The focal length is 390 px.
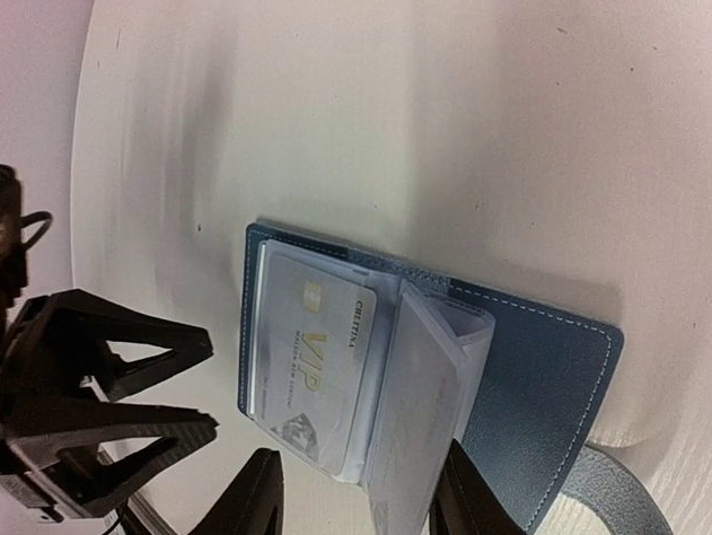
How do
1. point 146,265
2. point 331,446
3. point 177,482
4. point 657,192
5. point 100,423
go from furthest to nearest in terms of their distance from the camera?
point 177,482 → point 146,265 → point 331,446 → point 100,423 → point 657,192

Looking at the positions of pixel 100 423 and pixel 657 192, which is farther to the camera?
pixel 100 423

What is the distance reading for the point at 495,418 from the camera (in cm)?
11.7

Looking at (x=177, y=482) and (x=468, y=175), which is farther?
(x=177, y=482)

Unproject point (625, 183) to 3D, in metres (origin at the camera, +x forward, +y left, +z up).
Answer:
(0.091, -0.077, 0.024)

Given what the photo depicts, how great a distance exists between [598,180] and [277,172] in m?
0.13

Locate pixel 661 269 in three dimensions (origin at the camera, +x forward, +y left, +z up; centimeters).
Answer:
(8.7, -8.7, 0.0)

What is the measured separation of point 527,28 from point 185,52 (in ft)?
0.70

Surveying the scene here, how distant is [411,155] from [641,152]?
76 mm

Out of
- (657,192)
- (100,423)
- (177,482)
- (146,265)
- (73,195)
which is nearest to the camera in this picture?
(657,192)

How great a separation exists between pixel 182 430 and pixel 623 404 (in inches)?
5.81

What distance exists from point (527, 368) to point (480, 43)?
10.6cm

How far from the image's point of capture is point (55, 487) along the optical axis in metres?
0.10

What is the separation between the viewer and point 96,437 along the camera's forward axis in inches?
4.10

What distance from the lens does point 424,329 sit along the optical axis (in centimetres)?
10.3

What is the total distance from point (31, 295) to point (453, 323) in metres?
0.52

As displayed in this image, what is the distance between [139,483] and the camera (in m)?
0.12

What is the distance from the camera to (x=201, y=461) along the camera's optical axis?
9.82 inches

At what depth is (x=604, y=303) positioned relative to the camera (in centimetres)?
9.8

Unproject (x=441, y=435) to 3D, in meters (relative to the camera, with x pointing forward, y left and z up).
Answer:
(0.083, -0.020, -0.039)

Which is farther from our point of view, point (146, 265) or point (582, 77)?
point (146, 265)

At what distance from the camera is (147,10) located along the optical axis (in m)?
0.25

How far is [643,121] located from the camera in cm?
8.5
